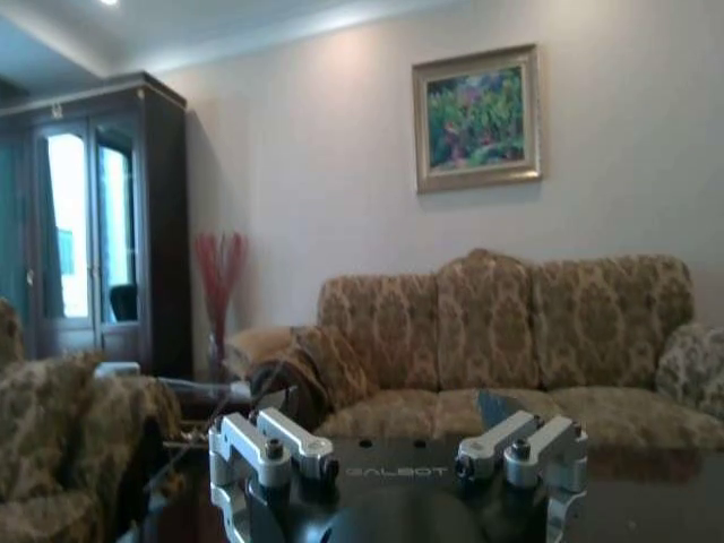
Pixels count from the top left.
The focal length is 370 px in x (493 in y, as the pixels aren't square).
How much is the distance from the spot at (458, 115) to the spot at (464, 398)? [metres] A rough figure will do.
1.36 metres

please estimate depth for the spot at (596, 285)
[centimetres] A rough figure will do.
Close to 189 centimetres.

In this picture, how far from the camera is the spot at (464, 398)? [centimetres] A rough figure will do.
About 175 centimetres.

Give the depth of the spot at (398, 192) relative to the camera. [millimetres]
Close to 2451 millimetres.

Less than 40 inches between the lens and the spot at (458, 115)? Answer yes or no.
no

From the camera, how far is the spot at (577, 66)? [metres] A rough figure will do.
I'd estimate 2.20 metres.

